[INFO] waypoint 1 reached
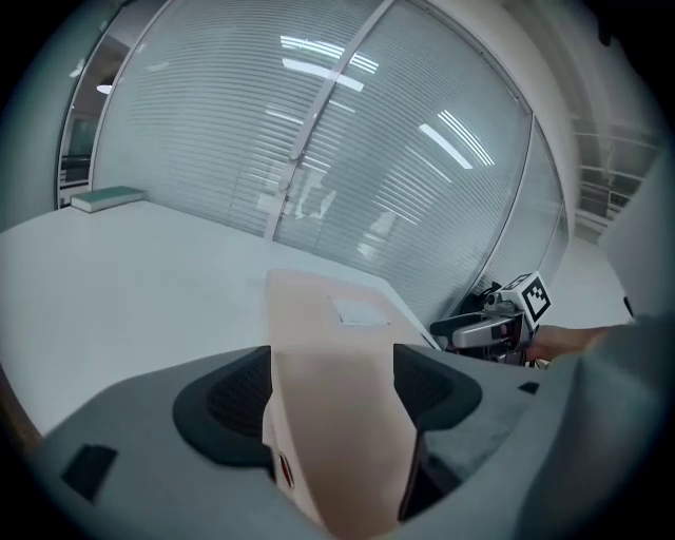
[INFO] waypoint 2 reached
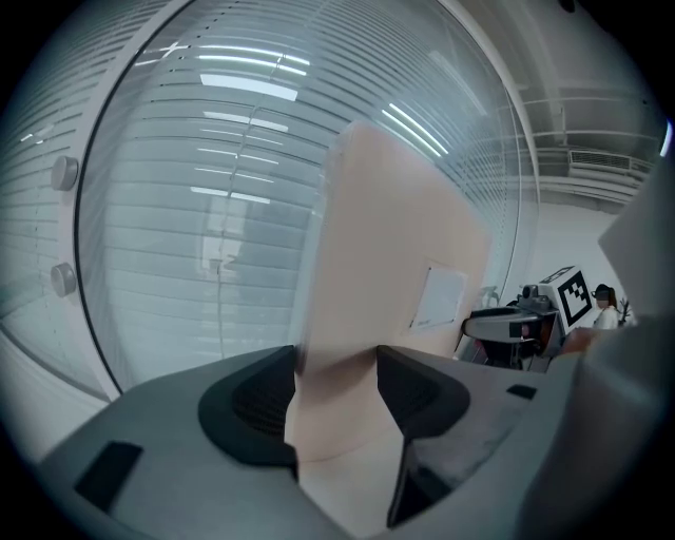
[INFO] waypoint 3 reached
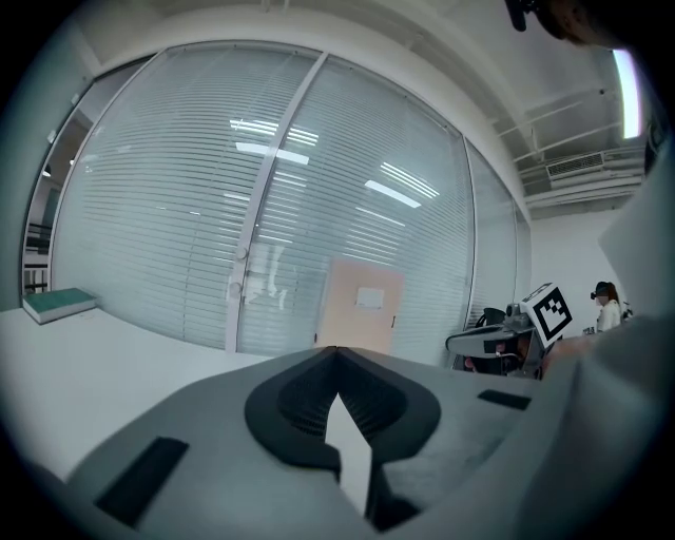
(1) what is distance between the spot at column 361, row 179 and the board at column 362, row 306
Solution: Approx. 45.0 cm
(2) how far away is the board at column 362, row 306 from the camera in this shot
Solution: Approx. 43.9 cm
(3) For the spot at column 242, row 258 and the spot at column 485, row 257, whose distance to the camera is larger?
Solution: The spot at column 485, row 257
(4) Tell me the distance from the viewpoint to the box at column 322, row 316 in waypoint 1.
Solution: Approx. 18.8 cm
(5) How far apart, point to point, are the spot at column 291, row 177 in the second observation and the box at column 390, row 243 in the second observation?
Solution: Approx. 11.7 cm
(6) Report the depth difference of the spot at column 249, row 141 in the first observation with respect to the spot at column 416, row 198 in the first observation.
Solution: Approx. -17.0 cm
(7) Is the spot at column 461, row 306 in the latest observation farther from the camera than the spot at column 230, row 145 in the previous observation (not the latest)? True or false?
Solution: True
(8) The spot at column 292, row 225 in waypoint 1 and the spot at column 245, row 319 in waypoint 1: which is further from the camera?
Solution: The spot at column 292, row 225 in waypoint 1
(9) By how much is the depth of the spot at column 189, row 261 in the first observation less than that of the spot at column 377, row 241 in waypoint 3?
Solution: 31.2 cm
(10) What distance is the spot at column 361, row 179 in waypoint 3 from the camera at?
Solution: Approx. 54.0 cm
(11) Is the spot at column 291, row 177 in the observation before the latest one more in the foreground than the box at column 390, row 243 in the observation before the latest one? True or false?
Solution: False
